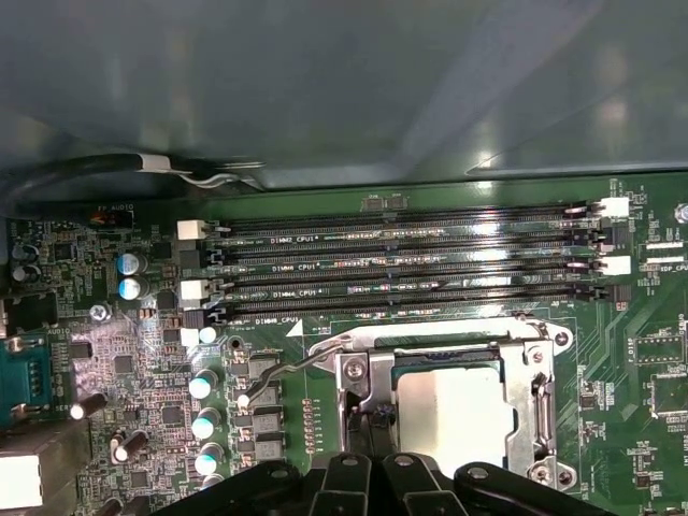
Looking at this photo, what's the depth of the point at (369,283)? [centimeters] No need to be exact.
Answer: around 16 centimeters
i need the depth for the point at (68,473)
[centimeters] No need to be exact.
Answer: around 15 centimeters
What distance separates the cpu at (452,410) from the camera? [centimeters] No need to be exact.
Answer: around 16 centimeters
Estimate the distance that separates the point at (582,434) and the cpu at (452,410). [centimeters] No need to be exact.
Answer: around 6 centimeters
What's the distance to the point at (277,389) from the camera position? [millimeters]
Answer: around 161 millimeters
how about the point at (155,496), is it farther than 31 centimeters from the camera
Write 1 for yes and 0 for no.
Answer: 0
